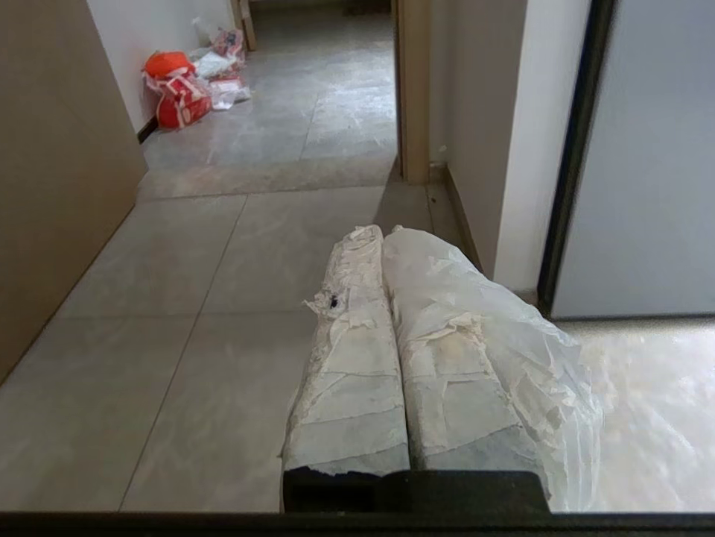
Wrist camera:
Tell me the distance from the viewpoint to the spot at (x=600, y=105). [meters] It's roughly 0.772 m from the lens.
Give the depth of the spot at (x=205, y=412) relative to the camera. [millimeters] 943 mm, roughly.
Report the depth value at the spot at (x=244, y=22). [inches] The depth is 123.9 in.
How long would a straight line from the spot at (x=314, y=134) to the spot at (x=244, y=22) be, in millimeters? Roughly 1635 mm.
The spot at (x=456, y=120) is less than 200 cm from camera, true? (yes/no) Yes
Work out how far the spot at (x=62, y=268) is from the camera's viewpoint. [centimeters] I'd estimate 125.4 cm.
